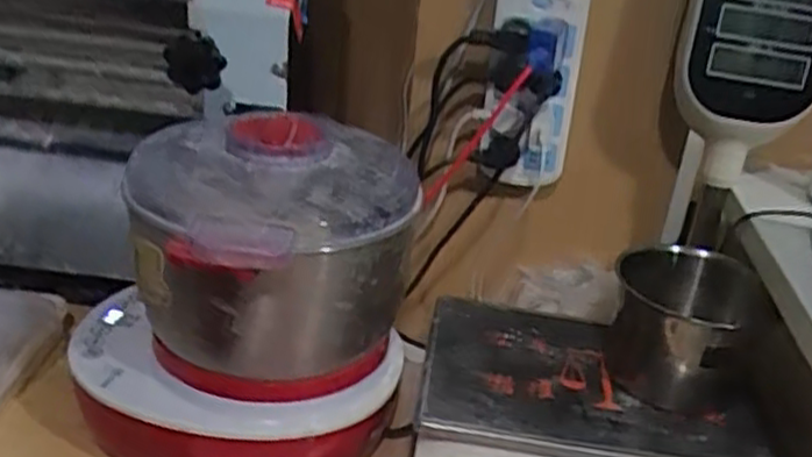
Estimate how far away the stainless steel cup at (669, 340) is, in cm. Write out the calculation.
Opposite edges: (680, 246), (680, 413)
Actual size ≈ 15.9 cm
Size in pixels = 413 − 246 = 167 px
Focal length ≈ 830 px
Distance = focal length × actual size ÷ size in pixels = 830 × 15.9 ÷ 167 = 79.0 cm
